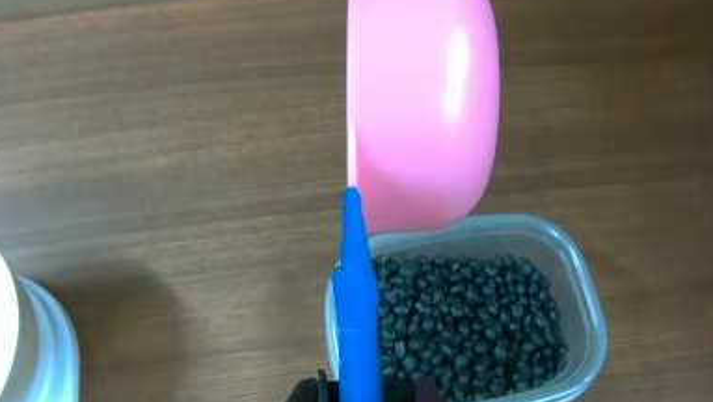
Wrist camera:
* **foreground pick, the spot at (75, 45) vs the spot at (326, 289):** spot at (326, 289)
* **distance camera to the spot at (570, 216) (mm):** 459
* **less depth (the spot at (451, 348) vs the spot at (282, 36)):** spot at (451, 348)
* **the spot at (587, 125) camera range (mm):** 493
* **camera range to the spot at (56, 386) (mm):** 388
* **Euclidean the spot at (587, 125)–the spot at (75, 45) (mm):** 449
